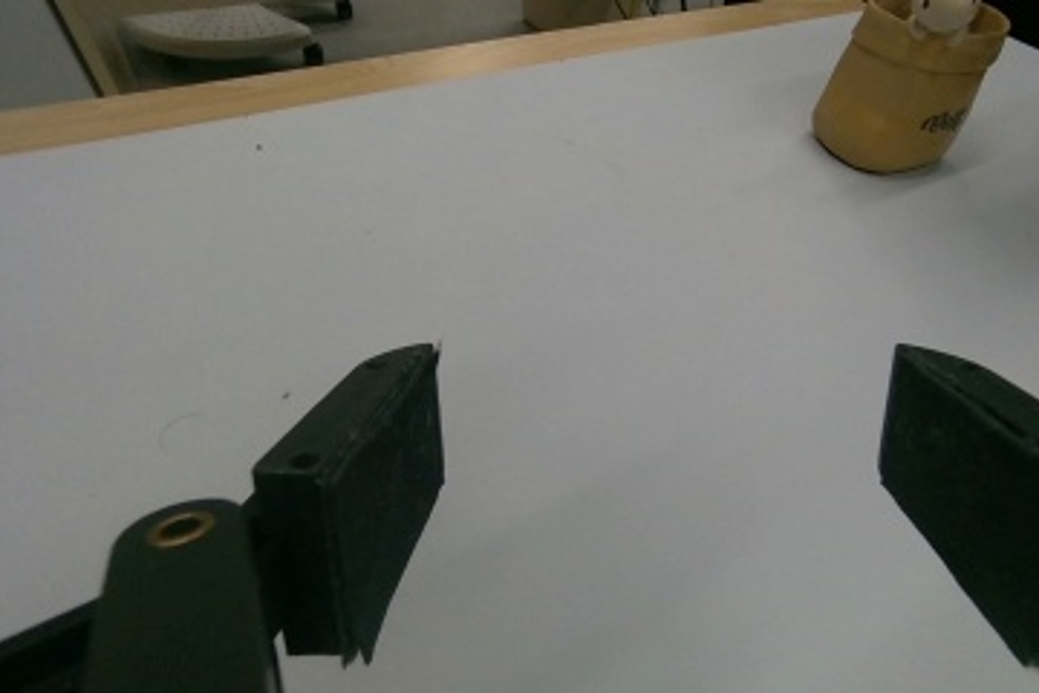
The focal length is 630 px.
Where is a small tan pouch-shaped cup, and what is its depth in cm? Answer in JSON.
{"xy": [893, 105], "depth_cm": 33.1}
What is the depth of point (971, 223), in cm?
33.2
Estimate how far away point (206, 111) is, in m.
0.382
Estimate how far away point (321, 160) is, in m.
0.322
